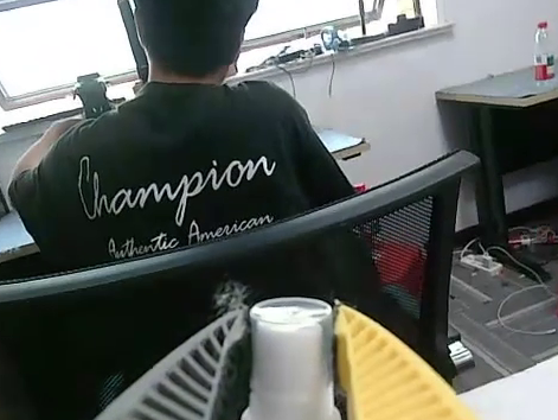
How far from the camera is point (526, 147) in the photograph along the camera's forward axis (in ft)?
6.492

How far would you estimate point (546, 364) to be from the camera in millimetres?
422

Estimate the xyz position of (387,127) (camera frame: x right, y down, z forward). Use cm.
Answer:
(42.5, -32.1, 208.4)

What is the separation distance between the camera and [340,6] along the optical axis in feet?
6.638

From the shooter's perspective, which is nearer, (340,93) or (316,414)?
(316,414)

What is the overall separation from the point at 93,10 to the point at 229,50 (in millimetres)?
1221

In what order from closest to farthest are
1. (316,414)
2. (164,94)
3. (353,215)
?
(316,414) < (353,215) < (164,94)

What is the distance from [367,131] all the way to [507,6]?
0.724 metres

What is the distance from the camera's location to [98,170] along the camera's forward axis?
2.209ft

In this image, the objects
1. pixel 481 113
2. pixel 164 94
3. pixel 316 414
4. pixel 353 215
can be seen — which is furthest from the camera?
pixel 481 113

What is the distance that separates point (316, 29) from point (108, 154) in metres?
1.519

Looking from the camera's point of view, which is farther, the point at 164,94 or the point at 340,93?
the point at 340,93

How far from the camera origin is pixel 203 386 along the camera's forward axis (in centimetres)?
9.9

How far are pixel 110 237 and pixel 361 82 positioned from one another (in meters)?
1.507

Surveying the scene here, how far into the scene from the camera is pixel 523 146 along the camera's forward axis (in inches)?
77.65

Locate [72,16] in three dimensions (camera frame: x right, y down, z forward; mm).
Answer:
(-663, -623, 1761)

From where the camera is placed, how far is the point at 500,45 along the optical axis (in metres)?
2.100

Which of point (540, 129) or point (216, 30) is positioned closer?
point (216, 30)

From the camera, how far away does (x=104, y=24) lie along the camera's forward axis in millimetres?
1791

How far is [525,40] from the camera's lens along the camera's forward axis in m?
2.121

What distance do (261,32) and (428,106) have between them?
2.316 feet

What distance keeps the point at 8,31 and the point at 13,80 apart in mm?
149

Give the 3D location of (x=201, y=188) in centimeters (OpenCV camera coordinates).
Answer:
(-9.8, -2.8, 68.5)
